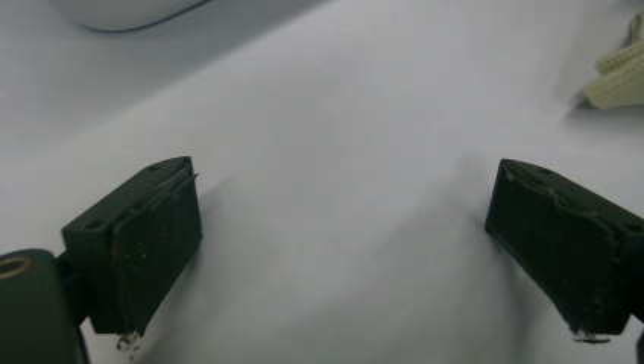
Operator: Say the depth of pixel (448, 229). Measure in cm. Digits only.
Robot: 9.9
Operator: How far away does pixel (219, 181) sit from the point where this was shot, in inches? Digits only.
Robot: 4.1
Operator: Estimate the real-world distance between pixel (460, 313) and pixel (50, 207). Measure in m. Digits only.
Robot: 0.124
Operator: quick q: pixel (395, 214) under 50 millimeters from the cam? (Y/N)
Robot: N
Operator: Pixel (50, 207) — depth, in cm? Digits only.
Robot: 10.0
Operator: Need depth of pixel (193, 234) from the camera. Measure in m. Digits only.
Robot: 0.088
